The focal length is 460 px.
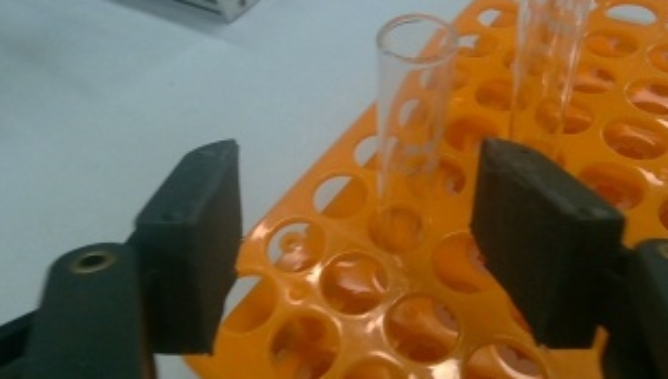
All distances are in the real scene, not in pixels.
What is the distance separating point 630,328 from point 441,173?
89 millimetres

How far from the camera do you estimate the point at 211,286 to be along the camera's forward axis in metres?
0.081

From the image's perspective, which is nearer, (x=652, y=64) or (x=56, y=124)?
(x=652, y=64)

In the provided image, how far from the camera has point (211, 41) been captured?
12.28 inches

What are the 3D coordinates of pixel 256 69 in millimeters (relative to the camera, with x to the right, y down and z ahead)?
(-48, -75, 285)

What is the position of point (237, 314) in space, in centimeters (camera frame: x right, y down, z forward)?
(-2.8, 3.6, 13.4)

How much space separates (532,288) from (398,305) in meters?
0.051

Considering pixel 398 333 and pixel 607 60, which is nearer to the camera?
pixel 398 333

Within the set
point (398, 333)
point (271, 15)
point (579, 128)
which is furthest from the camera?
point (271, 15)

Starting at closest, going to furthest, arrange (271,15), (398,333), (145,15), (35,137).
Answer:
(398,333) < (35,137) < (271,15) < (145,15)

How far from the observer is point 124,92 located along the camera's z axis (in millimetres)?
292

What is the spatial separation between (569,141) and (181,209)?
12.7 centimetres

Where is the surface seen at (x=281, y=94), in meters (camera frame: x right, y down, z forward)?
(-0.030, -0.055, 0.265)

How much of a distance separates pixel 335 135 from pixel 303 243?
106 mm

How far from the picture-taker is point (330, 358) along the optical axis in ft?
0.400

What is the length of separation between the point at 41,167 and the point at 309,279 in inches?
8.16

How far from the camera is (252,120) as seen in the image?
25.5cm

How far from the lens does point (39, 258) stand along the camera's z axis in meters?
0.219

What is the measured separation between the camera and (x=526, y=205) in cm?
8.0

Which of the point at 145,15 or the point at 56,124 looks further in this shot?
the point at 145,15

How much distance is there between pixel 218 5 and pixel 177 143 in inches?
4.79

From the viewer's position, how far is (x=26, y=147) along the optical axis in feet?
0.893

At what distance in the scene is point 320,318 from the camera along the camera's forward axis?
4.97 inches
